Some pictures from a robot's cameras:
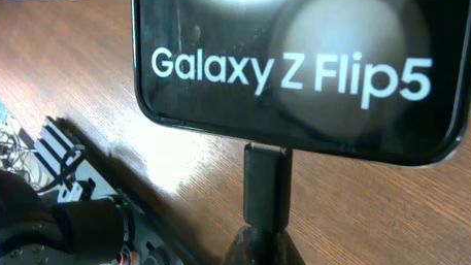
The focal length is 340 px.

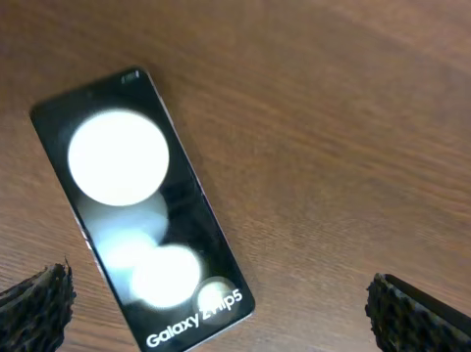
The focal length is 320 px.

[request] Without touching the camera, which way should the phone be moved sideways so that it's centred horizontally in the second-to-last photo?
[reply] left
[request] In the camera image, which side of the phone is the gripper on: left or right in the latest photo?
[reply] right
